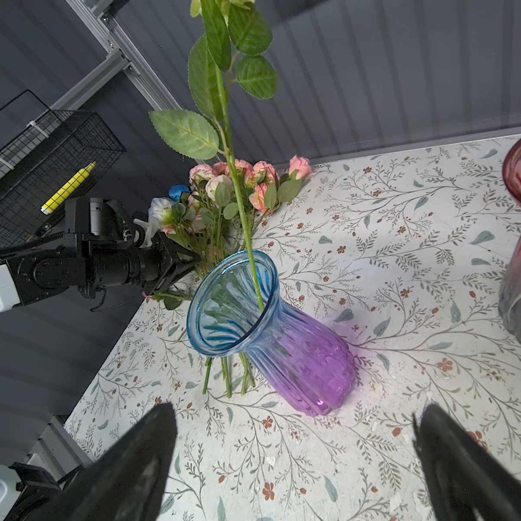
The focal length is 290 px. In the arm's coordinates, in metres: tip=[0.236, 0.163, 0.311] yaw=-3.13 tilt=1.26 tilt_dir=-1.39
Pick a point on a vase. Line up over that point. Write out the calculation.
Vase: pixel (296, 351)
Where the gripper would land: (429, 503)
Gap right in the picture ≈ -0.079 m
Gap up in the picture ≈ 0.108 m
Picture right, in the arm's axes = (cos(yaw), sin(yaw)) = (cos(-3.13), sin(-3.13)) = (-1.000, -0.012)
Picture up, in the arm's axes = (-sin(yaw), cos(yaw)) = (0.012, -1.000)
Move = gap right · picture right + gap up · picture up = -0.079 · (-1.000, -0.012) + 0.108 · (0.012, -1.000) = (0.080, -0.107) m
Goal = tip + move = (0.236, 0.163) + (0.080, -0.107) = (0.316, 0.056) m
Distance to move = √(0.080² + (-0.107)²) = 0.134 m
Already lined up (within 0.02 m)? 0.134 ≥ 0.02, so no
